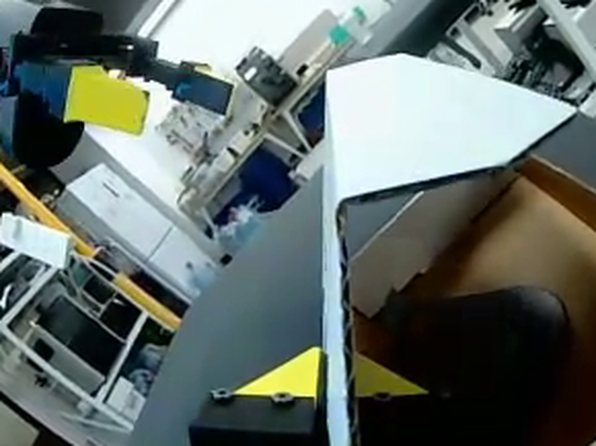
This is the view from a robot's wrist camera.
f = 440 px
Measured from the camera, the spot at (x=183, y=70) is 26.1 cm away.
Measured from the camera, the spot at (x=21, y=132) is 24.5 cm away.
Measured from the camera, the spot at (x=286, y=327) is 38.2 cm away.
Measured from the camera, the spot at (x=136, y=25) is 426.4 cm away.
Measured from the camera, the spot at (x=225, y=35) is 457.4 cm away.
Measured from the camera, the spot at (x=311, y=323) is 34.7 cm away.
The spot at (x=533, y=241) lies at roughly 19.2 cm from the camera.
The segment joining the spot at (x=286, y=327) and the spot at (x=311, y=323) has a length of 4.3 cm.
